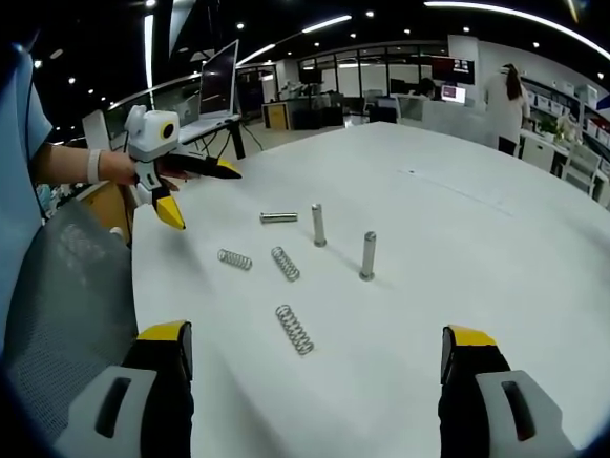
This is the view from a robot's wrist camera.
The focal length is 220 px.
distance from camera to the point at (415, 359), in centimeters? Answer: roughly 15.0 cm
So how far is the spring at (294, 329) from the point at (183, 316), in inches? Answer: roughly 5.3 in
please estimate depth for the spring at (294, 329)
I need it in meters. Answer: roughly 0.188 m
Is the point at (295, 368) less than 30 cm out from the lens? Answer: yes
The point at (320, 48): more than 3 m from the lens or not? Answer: yes
